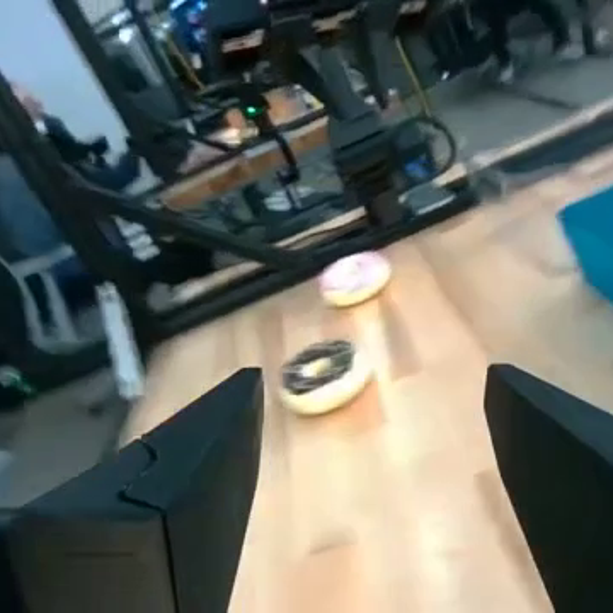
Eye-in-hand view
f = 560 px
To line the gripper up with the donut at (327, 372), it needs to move 18 millimeters left.
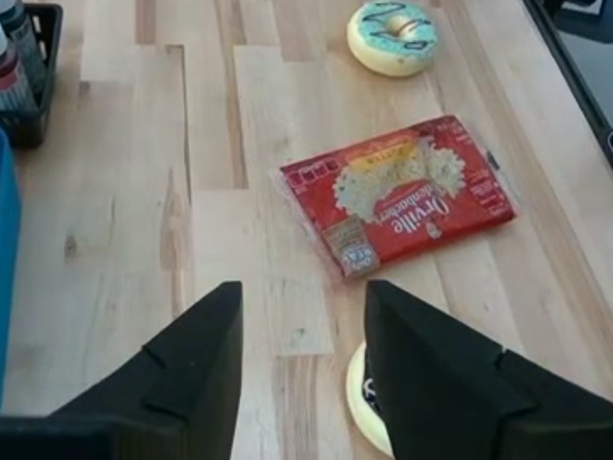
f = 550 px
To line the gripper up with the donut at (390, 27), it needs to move 108 millimeters right.
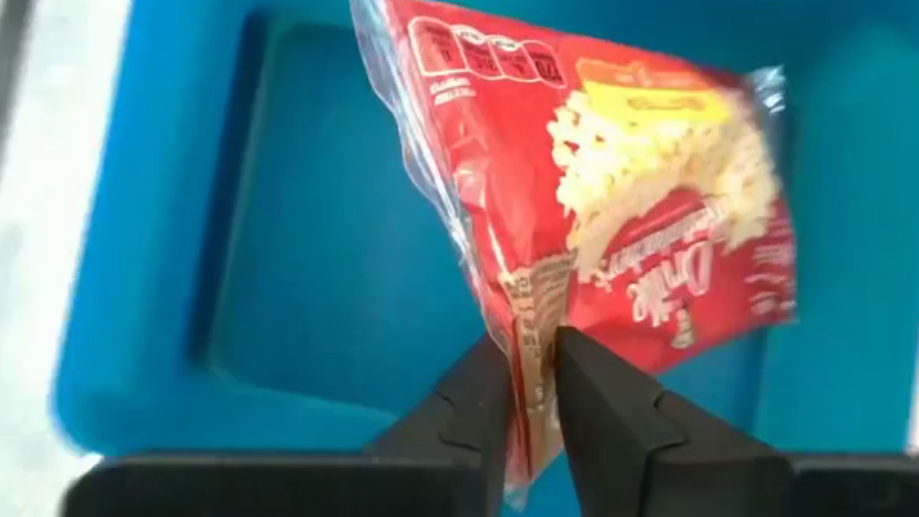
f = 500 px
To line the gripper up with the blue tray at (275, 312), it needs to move 105 millimeters left.
